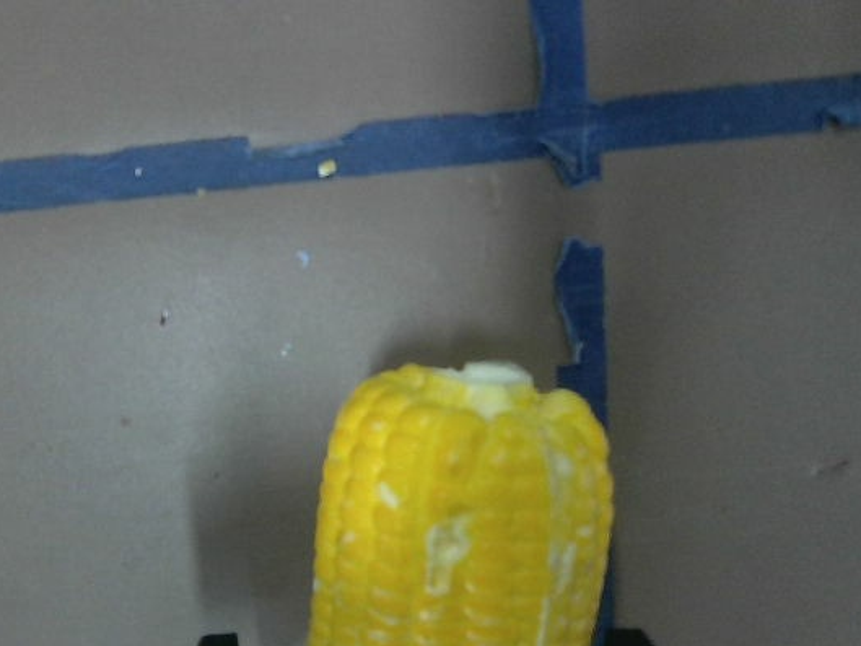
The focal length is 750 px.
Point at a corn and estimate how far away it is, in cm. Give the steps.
Location: (461, 536)
Edges: (315, 565), (601, 587)
Apparent size = sqrt((601 - 315)^2 + (587 - 565)^2) = 287 px
Actual size ≈ 5.2 cm
Depth = focal length * actual size / apparent size = 750 * 5.2 / 287 = 13.6 cm
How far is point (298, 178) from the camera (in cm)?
16.3
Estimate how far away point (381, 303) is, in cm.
16.8
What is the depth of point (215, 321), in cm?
17.0
